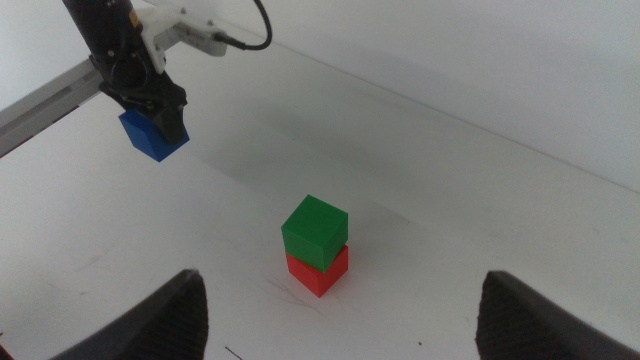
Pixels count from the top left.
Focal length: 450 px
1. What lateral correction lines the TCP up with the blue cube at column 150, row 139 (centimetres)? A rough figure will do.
19 cm left.
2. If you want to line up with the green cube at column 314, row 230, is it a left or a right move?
Left.
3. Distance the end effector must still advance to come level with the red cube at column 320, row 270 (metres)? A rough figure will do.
0.32 m.
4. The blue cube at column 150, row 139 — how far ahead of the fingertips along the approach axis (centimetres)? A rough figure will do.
38 cm.
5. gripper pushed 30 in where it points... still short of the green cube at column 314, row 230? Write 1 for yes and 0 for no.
0
